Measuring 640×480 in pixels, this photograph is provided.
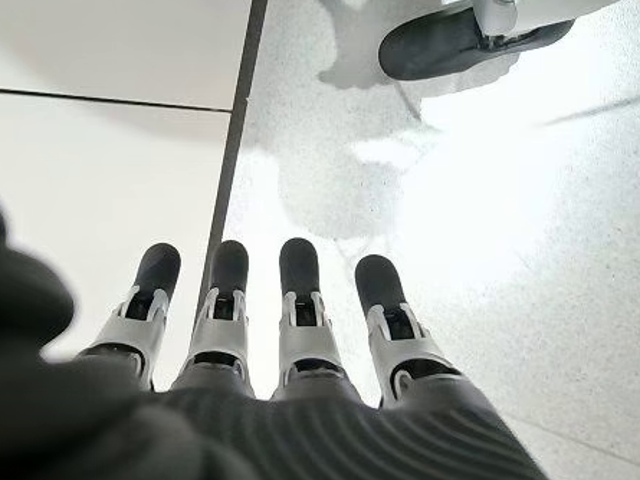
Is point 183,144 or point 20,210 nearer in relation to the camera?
point 20,210

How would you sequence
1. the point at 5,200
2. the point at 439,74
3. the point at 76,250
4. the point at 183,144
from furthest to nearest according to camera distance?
the point at 439,74 > the point at 183,144 > the point at 76,250 > the point at 5,200

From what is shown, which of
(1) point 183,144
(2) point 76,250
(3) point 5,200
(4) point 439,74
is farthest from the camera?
(4) point 439,74

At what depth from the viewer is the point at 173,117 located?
0.40 metres

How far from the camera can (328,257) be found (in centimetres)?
62.5

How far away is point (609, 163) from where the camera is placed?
526mm

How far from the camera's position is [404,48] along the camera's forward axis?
0.53m

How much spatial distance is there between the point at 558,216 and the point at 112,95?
1.602ft

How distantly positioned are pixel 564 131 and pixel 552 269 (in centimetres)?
15.4

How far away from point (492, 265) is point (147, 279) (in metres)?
0.52

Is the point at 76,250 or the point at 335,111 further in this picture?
the point at 335,111

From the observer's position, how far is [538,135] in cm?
53.6

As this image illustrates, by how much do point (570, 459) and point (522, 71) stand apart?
0.48 metres

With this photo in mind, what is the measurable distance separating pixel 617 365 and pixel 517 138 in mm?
289

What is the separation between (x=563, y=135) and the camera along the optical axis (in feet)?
1.74

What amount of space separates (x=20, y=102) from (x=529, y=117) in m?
0.51

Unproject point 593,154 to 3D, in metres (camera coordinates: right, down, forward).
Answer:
(0.282, -0.089, 0.527)

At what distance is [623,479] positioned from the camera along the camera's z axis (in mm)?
597

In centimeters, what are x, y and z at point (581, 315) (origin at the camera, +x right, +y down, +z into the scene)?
(29.5, 8.9, 56.3)

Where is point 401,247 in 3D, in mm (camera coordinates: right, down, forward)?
(104, 11, 599)

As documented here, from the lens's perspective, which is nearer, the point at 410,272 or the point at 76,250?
the point at 76,250

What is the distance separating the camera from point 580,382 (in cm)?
58.1

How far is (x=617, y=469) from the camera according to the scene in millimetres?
596
